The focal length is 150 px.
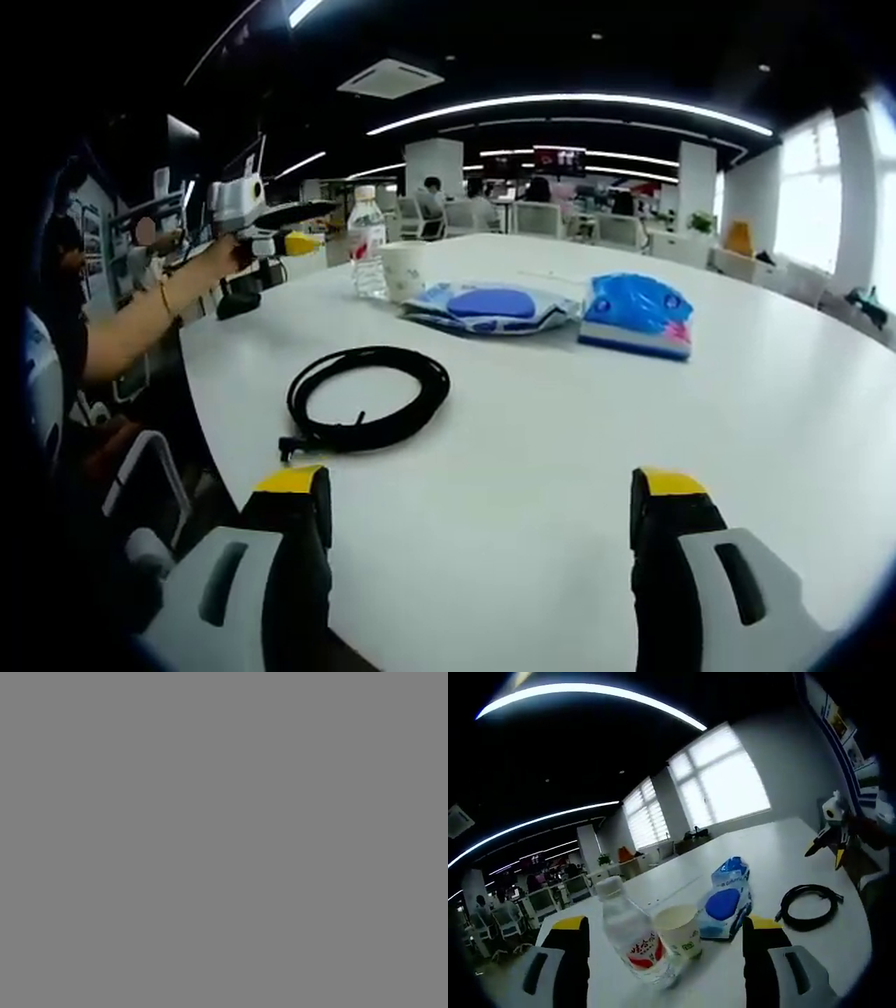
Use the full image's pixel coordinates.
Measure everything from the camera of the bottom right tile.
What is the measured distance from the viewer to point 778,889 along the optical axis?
0.289 metres

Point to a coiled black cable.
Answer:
[808,906]

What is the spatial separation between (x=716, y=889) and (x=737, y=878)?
2.59 inches

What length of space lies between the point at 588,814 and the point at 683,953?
5.931 m

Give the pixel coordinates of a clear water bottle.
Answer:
[631,942]

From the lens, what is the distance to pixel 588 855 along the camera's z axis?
527.5 cm

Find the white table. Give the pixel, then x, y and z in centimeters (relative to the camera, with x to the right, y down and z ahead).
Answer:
[777,862], at (39.6, 4.5, 44.1)

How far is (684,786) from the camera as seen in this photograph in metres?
3.101

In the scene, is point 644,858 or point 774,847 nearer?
point 774,847

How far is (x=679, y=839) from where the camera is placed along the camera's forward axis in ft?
11.757

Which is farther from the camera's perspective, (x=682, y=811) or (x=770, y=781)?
(x=682, y=811)

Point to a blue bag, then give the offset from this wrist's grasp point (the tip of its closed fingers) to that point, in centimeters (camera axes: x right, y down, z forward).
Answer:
(732, 872), offset (18.8, 1.5, 29.0)

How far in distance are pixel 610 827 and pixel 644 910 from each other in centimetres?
608.6

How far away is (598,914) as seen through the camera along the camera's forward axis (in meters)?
0.530

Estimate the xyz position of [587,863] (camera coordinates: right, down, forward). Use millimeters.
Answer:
(-3160, 553, 5102)

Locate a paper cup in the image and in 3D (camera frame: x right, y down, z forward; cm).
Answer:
(679,929), at (1.3, 11.0, 18.3)

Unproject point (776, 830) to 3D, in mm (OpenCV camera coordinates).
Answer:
(847, -153, 957)

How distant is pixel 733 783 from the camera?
2286 mm

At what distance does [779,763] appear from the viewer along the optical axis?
1.530 meters

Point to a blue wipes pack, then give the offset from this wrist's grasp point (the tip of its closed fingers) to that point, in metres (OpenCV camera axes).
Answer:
(724,906), offset (0.126, 0.077, 0.175)

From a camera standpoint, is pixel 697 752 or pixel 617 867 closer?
pixel 697 752

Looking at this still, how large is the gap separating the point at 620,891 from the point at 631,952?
0.070 m

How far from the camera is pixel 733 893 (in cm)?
33.5
